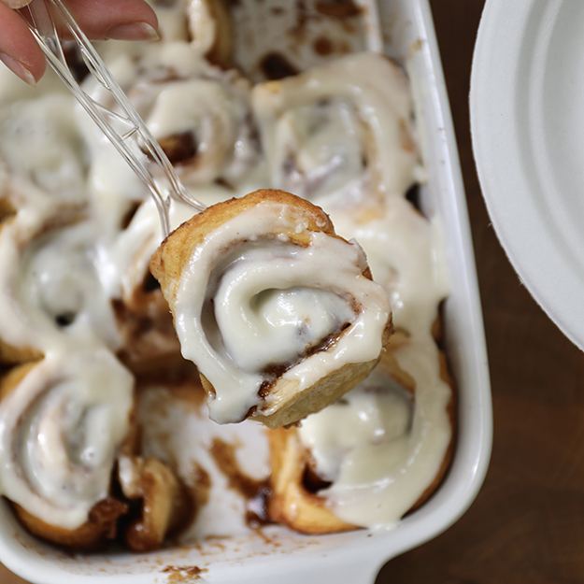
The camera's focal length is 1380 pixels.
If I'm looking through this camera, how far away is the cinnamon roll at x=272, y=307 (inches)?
15.7 inches.
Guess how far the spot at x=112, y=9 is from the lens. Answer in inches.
17.4 inches.
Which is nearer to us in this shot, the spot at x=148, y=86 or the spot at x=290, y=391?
The spot at x=290, y=391.
